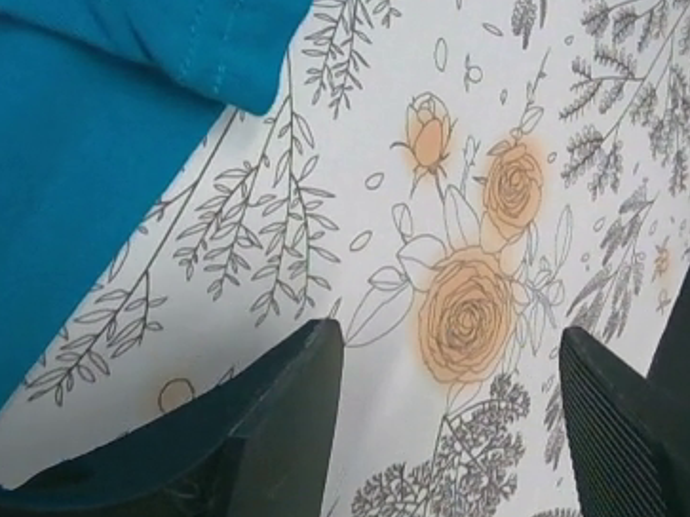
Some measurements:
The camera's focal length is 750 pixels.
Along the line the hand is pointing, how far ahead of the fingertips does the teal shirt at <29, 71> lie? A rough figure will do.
About 1cm, forward only.
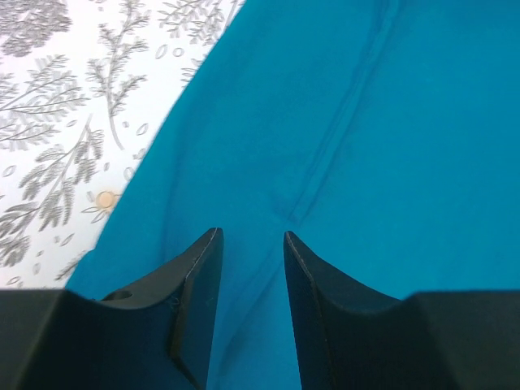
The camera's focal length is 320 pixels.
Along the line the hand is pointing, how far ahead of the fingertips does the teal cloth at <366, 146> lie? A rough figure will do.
About 9cm, forward only.
